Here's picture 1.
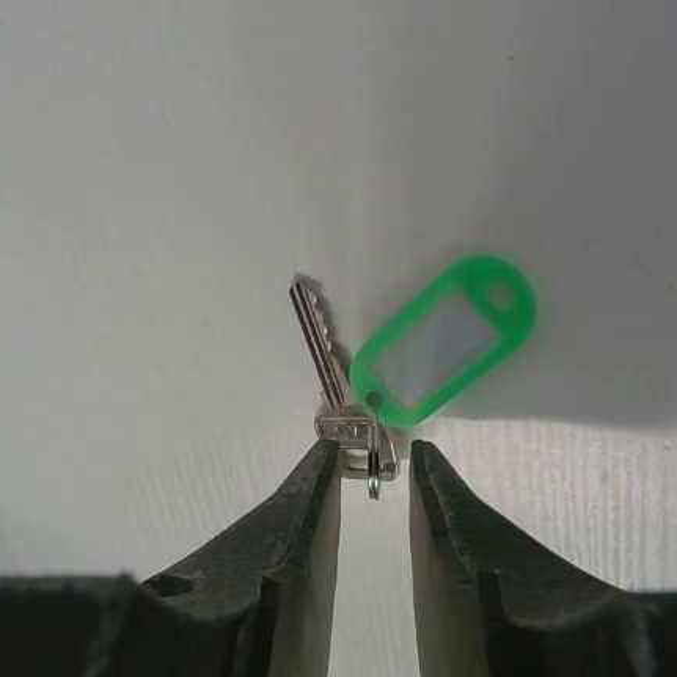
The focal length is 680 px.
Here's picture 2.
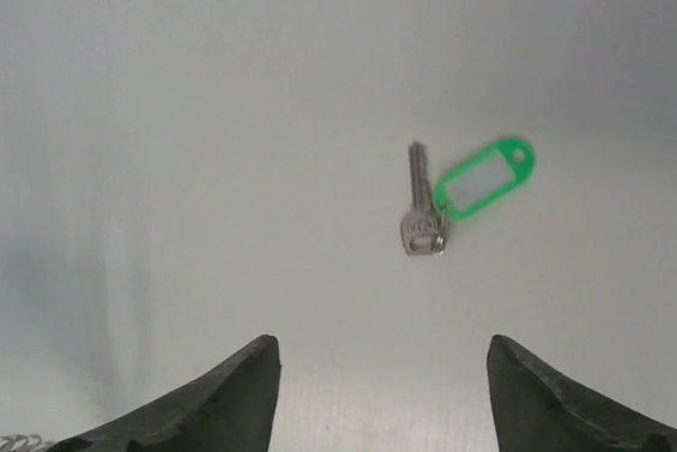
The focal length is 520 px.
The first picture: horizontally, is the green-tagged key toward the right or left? right
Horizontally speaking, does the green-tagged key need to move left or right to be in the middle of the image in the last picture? left
